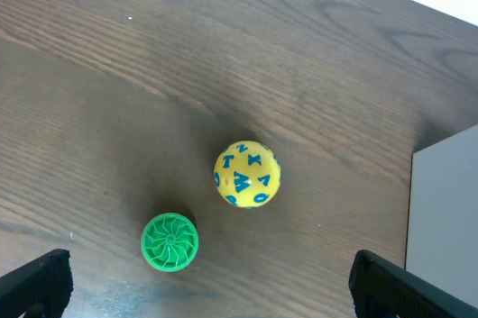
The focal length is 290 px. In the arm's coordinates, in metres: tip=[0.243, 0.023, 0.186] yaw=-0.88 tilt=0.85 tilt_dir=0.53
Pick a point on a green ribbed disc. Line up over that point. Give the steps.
Green ribbed disc: at (170, 239)
Spot straight below the gripper: (168, 275)
Gap right in the image ≈ -0.002 m
Gap up in the image ≈ 0.030 m
Image right, in the arm's axes = (cos(yaw), sin(yaw)) = (cos(-0.88), sin(-0.88)) = (0.637, -0.771)
Image up, in the arm's axes = (-sin(yaw), cos(yaw)) = (0.771, 0.637)
Move = gap right * image right + gap up * image up = -0.002 * (0.637, -0.771) + 0.030 * (0.771, 0.637) = (0.022, 0.021) m
Goal = tip + move = (0.243, 0.023) + (0.022, 0.021) = (0.265, 0.044) m
Length of the move = sqrt(0.022^2 + 0.021^2) = 0.030 m
Lined up to begin with (within 0.02 m)? 0.030 >= 0.02, so no
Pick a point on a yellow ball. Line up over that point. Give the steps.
Yellow ball: at (247, 167)
Spot straight below the gripper: (168, 275)
Gap right in the image ≈ 0.060 m
Gap up in the image ≈ 0.089 m
Image right, in the arm's axes = (cos(yaw), sin(yaw)) = (cos(-0.88), sin(-0.88)) = (0.637, -0.771)
Image up, in the arm's axes = (-sin(yaw), cos(yaw)) = (0.771, 0.637)
Move = gap right * image right + gap up * image up = 0.060 * (0.637, -0.771) + 0.089 * (0.771, 0.637) = (0.107, 0.010) m
Goal = tip + move = (0.243, 0.023) + (0.107, 0.010) = (0.350, 0.033) m
Length of the move = sqrt(0.107^2 + 0.010^2) = 0.107 m
Lined up to begin with (within 0.02 m)? 0.107 >= 0.02, so no
